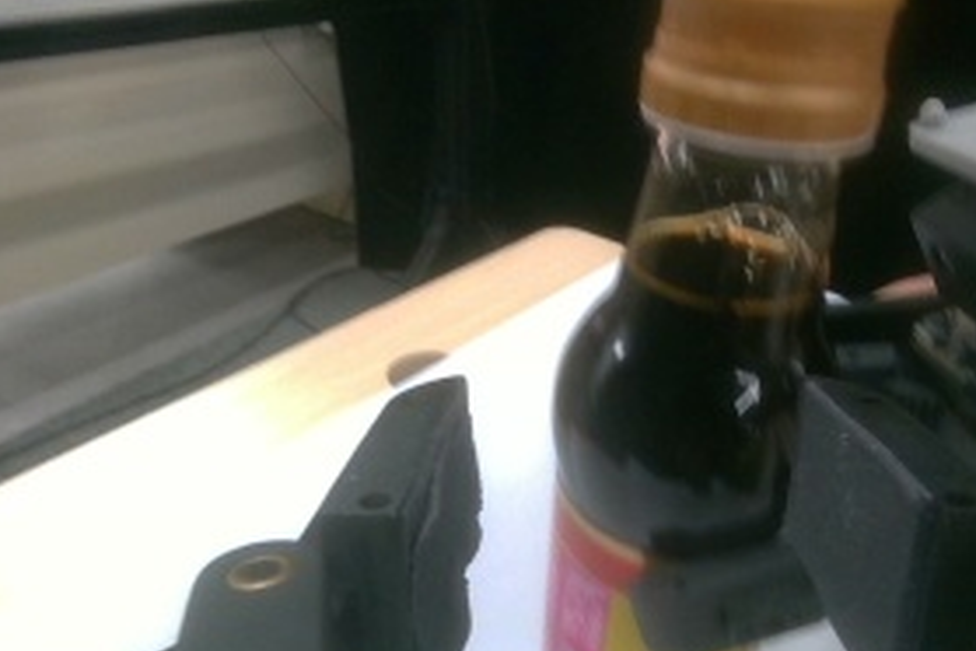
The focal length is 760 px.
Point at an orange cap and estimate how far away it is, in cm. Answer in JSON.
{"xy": [764, 64], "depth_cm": 11.6}
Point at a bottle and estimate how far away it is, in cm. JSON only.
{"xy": [697, 344], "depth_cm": 14.3}
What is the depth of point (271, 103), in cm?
157.9
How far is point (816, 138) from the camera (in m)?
0.120
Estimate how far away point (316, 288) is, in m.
1.865
